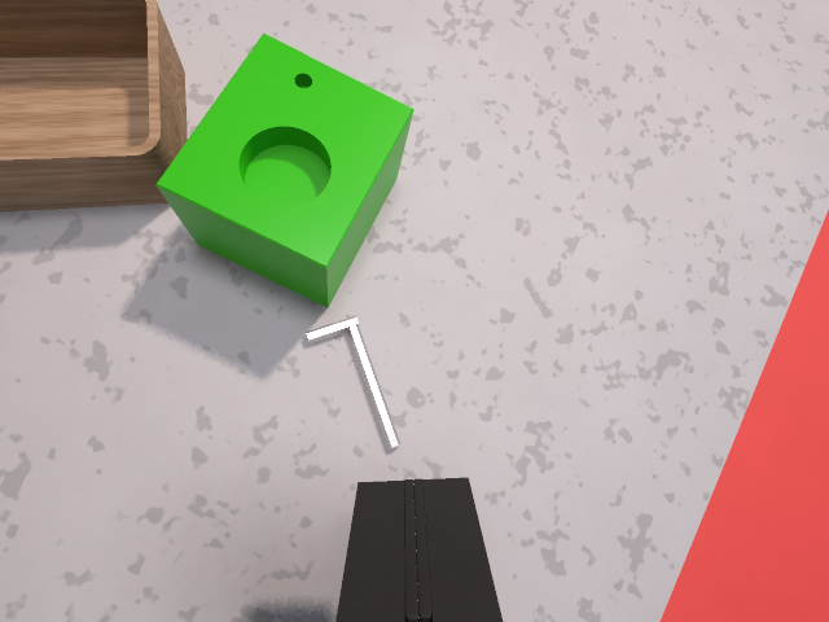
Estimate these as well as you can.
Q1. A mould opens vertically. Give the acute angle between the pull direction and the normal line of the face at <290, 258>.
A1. 90°

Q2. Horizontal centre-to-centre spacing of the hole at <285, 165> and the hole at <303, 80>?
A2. 3.1 cm

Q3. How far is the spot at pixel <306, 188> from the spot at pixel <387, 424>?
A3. 8.8 cm

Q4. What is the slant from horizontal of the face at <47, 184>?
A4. 90°

